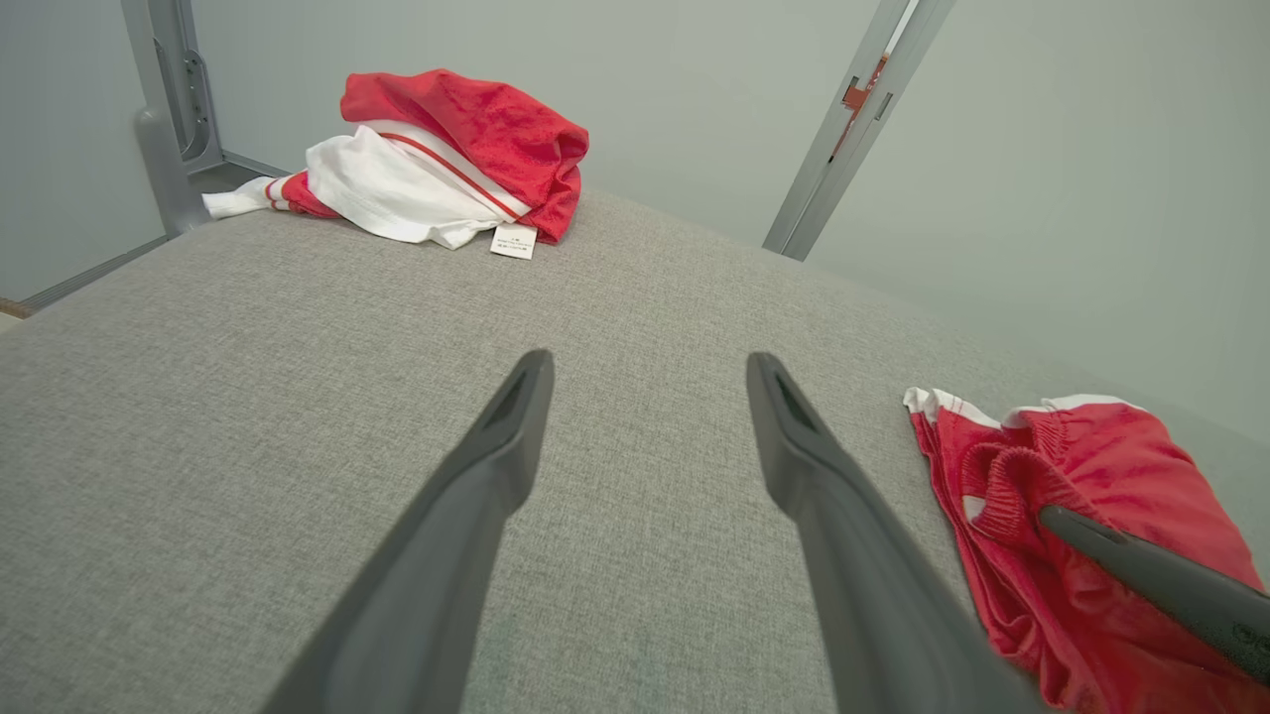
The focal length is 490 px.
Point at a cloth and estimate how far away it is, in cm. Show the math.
Location: (456, 160)
Edge pixels: (387, 237), (408, 77)
Size in pixels = √((408 - 387)² + (237 - 77)²) = 161 px
Real size ≈ 9.7 cm
Distance from the camera = focal length × real size / size in pixels = 490 × 9.7 / 161 = 29.5 cm
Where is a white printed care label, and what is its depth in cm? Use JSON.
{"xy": [513, 236], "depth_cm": 31.5}
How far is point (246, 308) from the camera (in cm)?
22.5
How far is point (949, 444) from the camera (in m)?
0.252
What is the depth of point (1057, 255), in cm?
68.8
